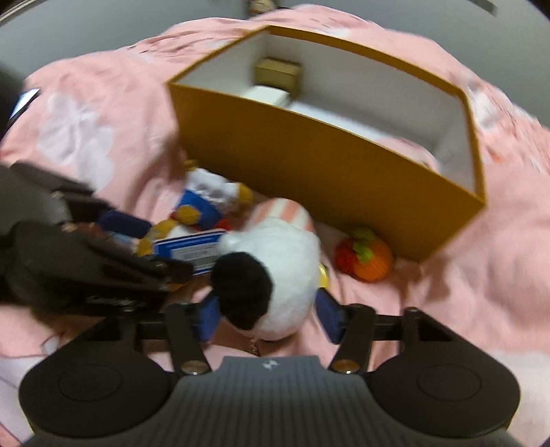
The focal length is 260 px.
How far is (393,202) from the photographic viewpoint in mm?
196

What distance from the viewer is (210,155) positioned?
0.262m

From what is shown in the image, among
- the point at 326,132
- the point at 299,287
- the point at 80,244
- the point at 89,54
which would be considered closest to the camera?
the point at 80,244

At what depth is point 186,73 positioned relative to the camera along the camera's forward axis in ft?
0.699

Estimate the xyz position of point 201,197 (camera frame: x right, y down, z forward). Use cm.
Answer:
(-5.6, -2.7, 19.7)

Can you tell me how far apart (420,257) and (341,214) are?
9.6 centimetres

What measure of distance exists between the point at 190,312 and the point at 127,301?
3.6 cm

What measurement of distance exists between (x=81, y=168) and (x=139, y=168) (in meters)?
0.066

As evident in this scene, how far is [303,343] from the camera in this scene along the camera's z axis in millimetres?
186

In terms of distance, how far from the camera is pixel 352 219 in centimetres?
23.9

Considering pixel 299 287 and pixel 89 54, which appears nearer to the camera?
pixel 299 287

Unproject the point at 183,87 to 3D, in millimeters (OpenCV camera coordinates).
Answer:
(-81, -132, 197)

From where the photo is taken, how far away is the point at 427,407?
1.44 inches

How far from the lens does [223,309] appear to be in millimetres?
124

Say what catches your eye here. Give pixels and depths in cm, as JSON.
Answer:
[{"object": "black ear", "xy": [242, 289], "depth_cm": 12.2}]

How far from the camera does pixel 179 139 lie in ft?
0.868

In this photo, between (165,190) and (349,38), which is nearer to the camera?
(165,190)

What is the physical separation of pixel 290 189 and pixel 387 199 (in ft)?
0.310
